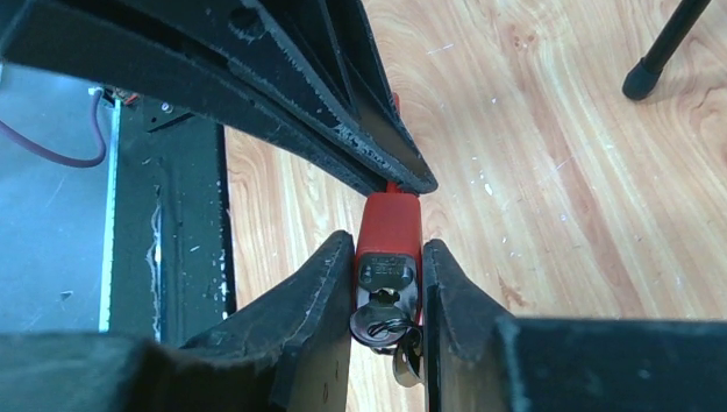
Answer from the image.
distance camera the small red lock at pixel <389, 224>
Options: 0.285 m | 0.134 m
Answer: 0.134 m
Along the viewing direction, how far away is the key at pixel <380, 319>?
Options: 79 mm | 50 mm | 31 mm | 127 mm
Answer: 127 mm
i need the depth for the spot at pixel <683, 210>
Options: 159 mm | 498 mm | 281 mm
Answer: 281 mm
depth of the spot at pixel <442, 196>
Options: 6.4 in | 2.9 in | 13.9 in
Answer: 13.9 in
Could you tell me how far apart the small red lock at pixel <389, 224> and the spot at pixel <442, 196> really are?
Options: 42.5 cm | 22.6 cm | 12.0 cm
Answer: 22.6 cm
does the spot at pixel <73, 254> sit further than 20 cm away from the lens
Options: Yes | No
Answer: Yes
